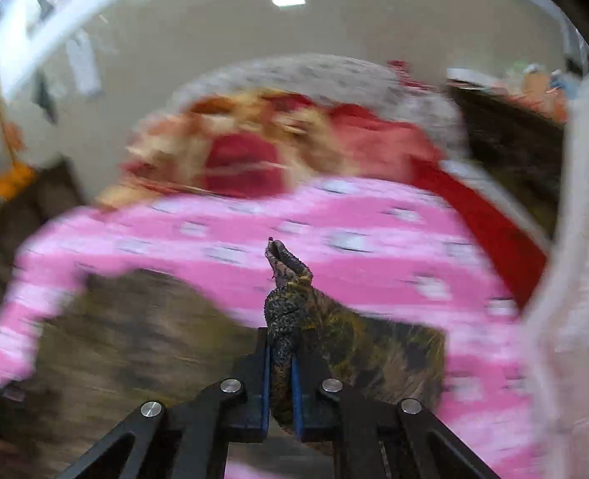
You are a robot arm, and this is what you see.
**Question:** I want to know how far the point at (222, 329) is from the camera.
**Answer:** The camera is 28 cm from the point at (222, 329).

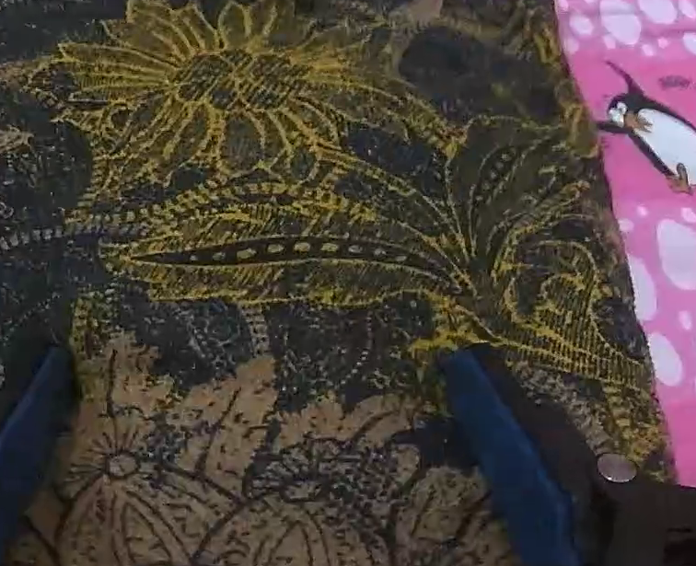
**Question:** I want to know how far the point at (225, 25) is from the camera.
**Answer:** The camera is 16 cm from the point at (225, 25).

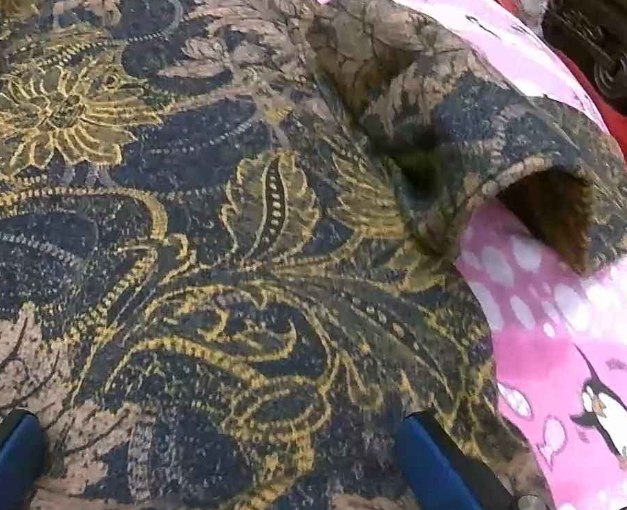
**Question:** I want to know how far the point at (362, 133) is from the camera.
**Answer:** The camera is 20 cm from the point at (362, 133).

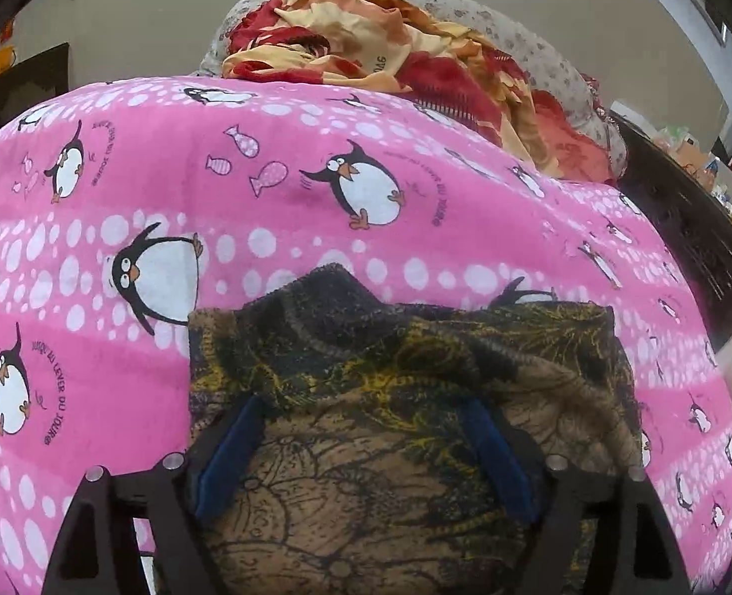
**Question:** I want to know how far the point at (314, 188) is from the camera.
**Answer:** The camera is 14 cm from the point at (314, 188).

